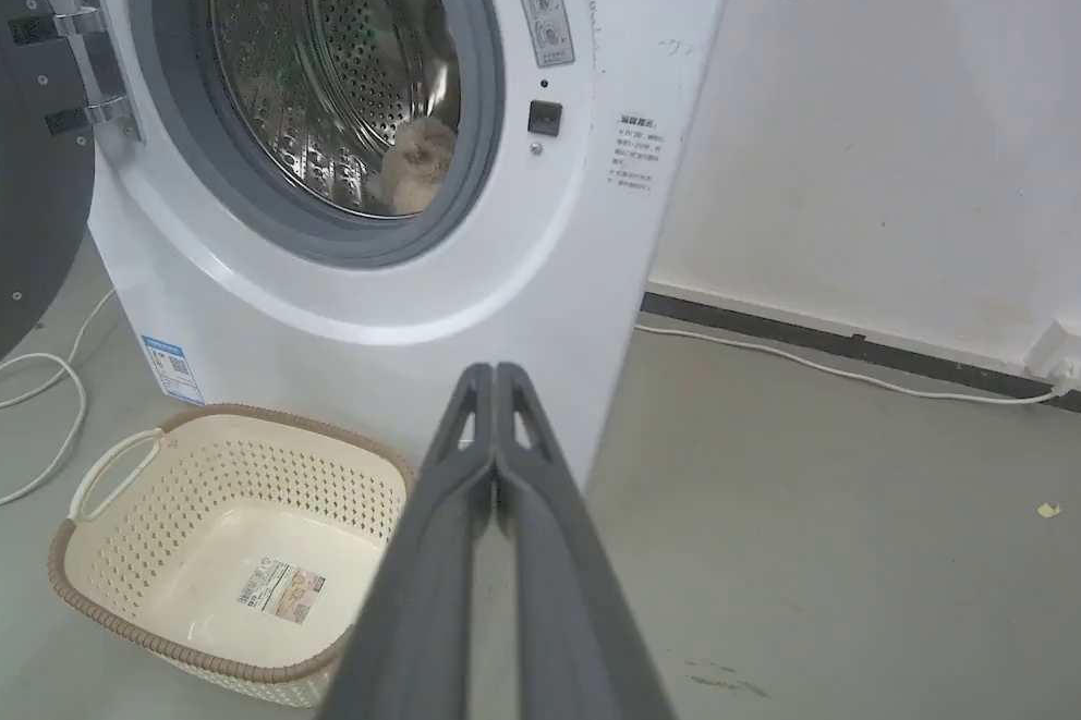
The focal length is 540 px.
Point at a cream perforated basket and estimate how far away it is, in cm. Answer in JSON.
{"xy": [219, 558], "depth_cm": 61.9}
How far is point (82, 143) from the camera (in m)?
0.48
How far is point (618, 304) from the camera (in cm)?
42.8
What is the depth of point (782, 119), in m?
0.79
